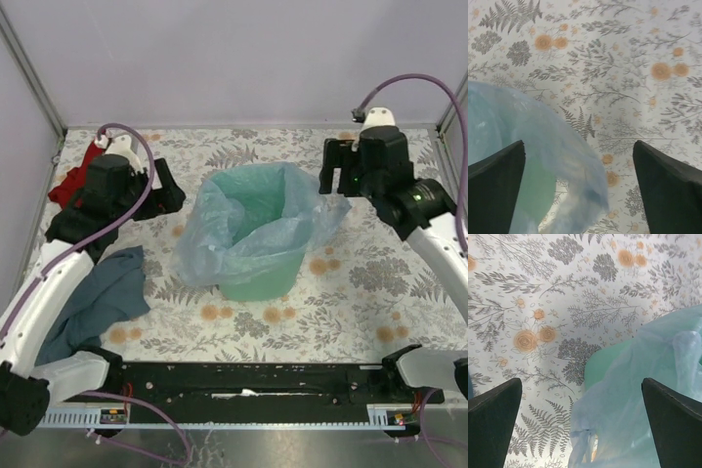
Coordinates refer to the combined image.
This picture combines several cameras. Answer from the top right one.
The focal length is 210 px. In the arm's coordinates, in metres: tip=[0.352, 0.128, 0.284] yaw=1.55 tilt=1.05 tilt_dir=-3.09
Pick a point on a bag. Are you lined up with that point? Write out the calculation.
Bag: at (468, 121)
Going straight down, the gripper lands at: (592, 150)
Gap right in the picture ≈ -0.089 m
Gap up in the picture ≈ 0.020 m
Picture right, in the arm's axes = (cos(yaw), sin(yaw)) = (cos(1.55), sin(1.55)) = (0.021, 1.000)
Picture up, in the arm's axes = (-sin(yaw), cos(yaw)) = (-1.000, 0.021)
Move = gap right × picture right + gap up × picture up = -0.089 × (0.021, 1.000) + 0.020 × (-1.000, 0.021) = (-0.022, -0.089) m
Goal = tip + move = (0.352, 0.128) + (-0.022, -0.089) = (0.330, 0.039) m
Distance to move = √((-0.022)² + (-0.089)²) = 0.092 m
Lined up (within 0.02 m)? 0.092 ≥ 0.02, so no
